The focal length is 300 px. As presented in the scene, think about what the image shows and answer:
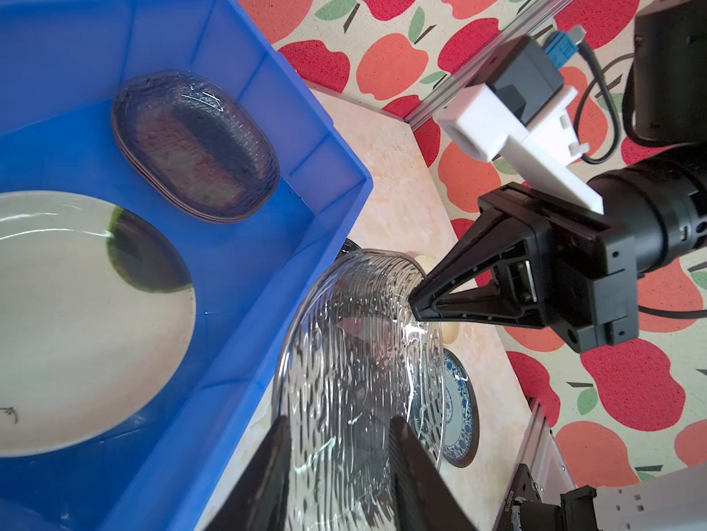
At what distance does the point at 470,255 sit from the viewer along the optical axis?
18.7cm

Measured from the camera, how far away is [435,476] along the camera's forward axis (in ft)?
0.228

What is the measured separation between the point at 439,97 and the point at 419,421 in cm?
77.5

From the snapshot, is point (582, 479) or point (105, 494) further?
point (582, 479)

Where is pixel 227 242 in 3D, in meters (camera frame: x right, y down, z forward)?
(-0.129, -0.022, 0.296)

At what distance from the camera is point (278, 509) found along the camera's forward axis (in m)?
0.077

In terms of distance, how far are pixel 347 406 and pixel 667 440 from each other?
2.625 ft

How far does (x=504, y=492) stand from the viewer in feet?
1.663

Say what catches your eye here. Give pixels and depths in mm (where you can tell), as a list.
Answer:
- plastic bin [244,284]: 294 mm
- clear glass plate [349,367]

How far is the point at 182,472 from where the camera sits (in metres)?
0.154

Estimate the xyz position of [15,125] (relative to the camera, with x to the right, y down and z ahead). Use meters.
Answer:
(-0.242, -0.093, 0.199)

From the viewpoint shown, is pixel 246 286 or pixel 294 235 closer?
pixel 246 286

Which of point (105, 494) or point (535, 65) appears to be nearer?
point (535, 65)

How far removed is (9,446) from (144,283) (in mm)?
108

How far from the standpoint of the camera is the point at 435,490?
6.6 cm

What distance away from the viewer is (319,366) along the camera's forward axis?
146 millimetres

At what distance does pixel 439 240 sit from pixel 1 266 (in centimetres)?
63.2

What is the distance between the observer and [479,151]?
0.154 meters
